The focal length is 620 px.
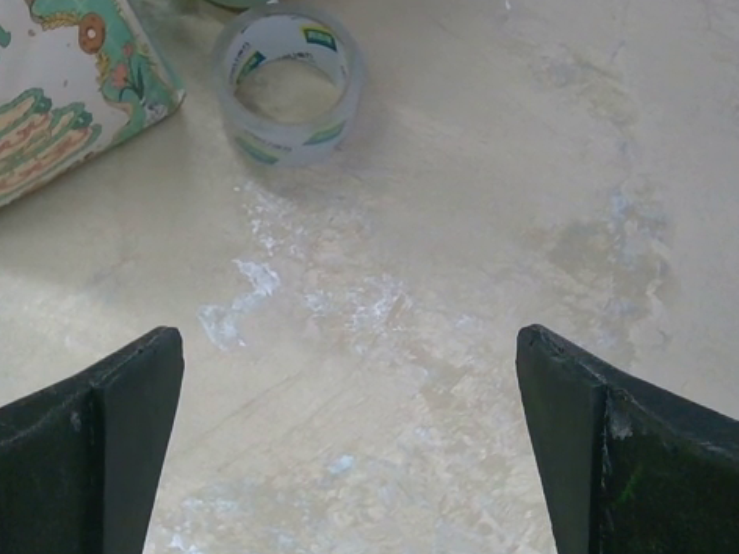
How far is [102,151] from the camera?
0.382 metres

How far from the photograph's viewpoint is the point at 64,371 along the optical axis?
36.2 centimetres

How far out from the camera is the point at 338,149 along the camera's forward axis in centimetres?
41.9

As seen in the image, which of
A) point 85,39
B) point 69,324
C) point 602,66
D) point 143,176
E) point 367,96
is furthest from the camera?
point 602,66

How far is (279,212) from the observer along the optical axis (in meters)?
0.403

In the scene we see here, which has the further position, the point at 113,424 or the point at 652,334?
the point at 652,334

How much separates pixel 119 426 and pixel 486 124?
1.233ft

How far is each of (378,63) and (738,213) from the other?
278mm

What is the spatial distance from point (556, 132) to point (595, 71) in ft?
0.206

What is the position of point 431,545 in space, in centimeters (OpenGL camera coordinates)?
(3.6, -15.7, -35.9)

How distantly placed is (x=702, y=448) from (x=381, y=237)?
335 mm

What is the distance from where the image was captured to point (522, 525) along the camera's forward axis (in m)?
0.368

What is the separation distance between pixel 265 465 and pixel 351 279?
125mm

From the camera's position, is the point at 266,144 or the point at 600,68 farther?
the point at 600,68

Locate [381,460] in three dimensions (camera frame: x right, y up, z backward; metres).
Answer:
(0.007, -0.110, -0.369)

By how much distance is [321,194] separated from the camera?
40.9 cm

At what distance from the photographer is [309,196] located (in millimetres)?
408

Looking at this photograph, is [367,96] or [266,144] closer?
[266,144]

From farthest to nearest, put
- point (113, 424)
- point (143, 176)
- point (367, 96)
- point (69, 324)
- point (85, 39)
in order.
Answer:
point (367, 96) > point (143, 176) > point (69, 324) > point (85, 39) > point (113, 424)

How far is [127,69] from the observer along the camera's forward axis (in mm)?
340

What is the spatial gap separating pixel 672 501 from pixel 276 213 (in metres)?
0.345

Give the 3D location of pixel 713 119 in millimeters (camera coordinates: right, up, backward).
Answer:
(255, 117, -458)

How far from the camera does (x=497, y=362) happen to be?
39.2 cm
